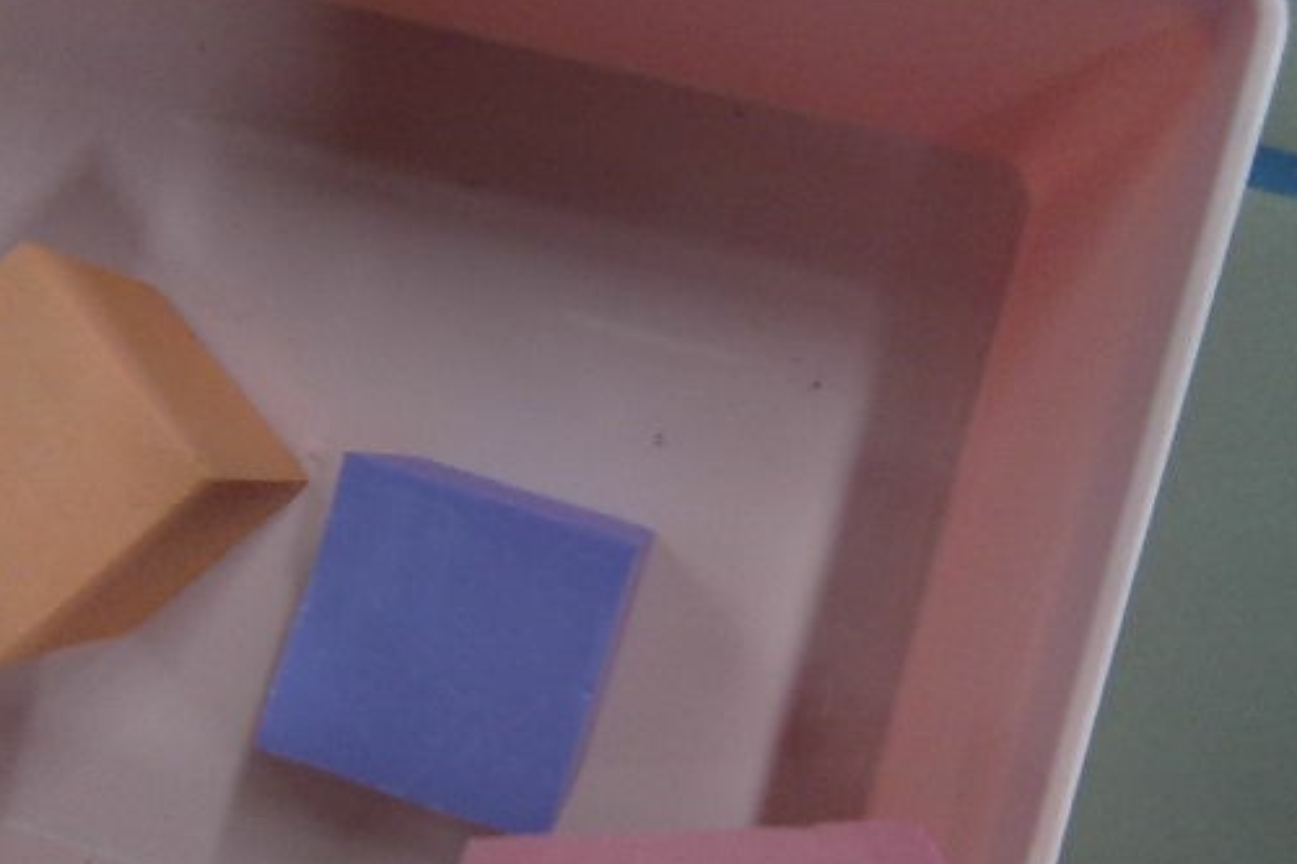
Planning a pinch grasp: is the purple block @ <457, 624> narrower than the 11cm finger gap? True or false?
True.

How far back from the lens is the purple block @ <457, 624>? (Unit: centimetres) Round it. Digits only.
23

